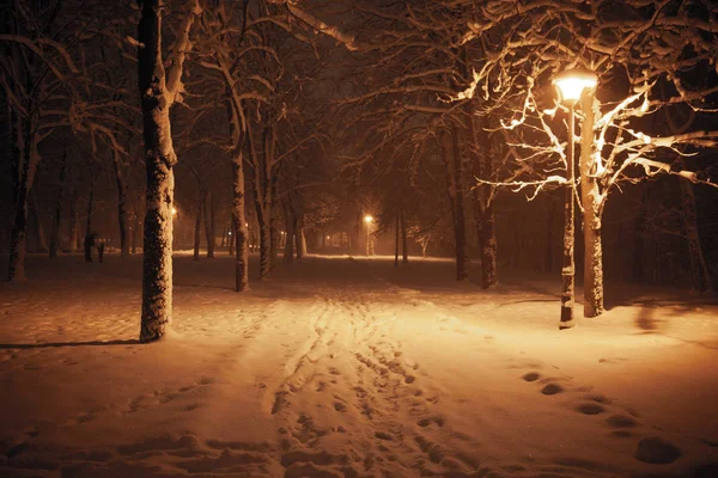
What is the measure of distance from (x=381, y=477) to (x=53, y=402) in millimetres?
3747

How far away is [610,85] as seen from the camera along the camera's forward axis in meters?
18.9

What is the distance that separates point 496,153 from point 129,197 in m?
31.9

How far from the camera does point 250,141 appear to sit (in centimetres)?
1859

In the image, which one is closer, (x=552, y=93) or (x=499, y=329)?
(x=499, y=329)

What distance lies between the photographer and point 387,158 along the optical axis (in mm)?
18594

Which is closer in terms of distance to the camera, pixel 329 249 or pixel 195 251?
pixel 195 251

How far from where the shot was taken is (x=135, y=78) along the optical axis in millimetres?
26141

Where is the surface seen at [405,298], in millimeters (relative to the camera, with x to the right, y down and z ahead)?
(1541, 1981, 14273)

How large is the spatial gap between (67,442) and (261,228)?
16350 millimetres

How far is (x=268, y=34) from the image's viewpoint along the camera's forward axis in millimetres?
18422

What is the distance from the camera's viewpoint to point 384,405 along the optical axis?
496cm

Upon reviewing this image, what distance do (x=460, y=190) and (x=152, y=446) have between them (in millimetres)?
16944

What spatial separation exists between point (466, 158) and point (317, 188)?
18467mm

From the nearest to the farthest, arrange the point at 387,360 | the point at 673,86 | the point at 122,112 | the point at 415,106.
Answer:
1. the point at 387,360
2. the point at 415,106
3. the point at 673,86
4. the point at 122,112

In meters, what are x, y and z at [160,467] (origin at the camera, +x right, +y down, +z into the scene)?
(-1.57, 1.81, 3.37)

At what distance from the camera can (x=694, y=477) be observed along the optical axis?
313 centimetres

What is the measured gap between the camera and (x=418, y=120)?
18219 millimetres

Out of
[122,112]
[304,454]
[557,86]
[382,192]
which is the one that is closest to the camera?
[304,454]

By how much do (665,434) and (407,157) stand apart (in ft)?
65.9

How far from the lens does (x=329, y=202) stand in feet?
128

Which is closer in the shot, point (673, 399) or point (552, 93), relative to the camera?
point (673, 399)

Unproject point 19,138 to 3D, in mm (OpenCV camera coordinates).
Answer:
(-12819, -3821, 16125)
